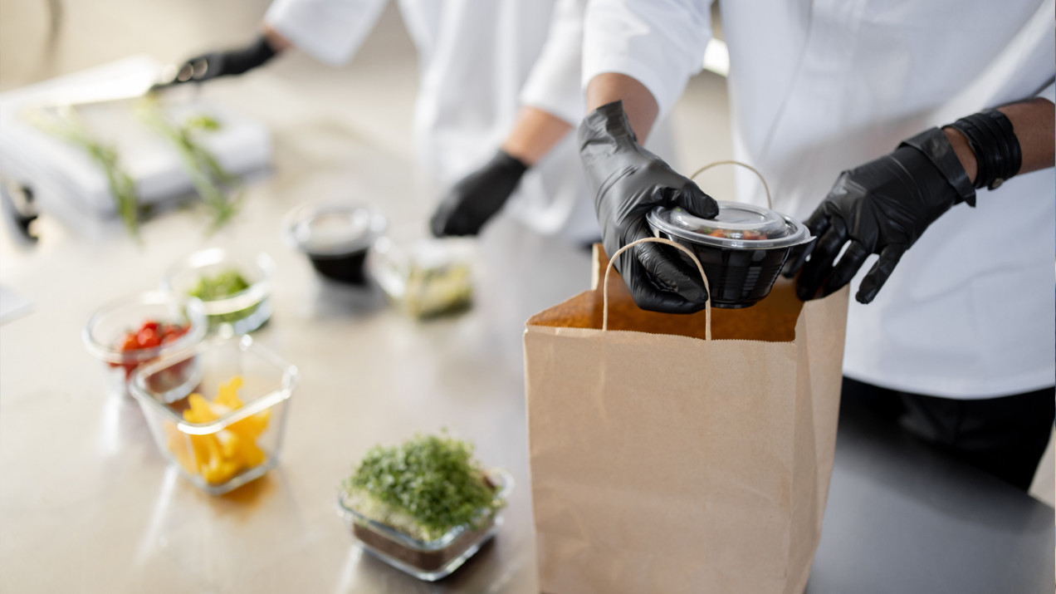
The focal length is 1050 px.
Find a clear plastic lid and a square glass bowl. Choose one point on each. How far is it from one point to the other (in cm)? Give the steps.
Clear plastic lid: at (730, 228), depth ≈ 86.9 cm
Square glass bowl: at (432, 550), depth ≈ 95.0 cm
Difference across the image ≈ 38.3 cm
Depth difference = 95.0 − 86.9 = 8.1 cm
Total distance = √(difference across the image² + depth difference²) = √(38.3² + 8.1²) = 39.1 cm
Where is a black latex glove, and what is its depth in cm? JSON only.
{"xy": [629, 207], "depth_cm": 96.0}
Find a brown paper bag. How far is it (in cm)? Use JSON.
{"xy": [682, 443], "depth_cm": 87.9}
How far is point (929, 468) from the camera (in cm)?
112.7
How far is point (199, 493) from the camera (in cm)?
108.7
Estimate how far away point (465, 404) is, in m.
1.225
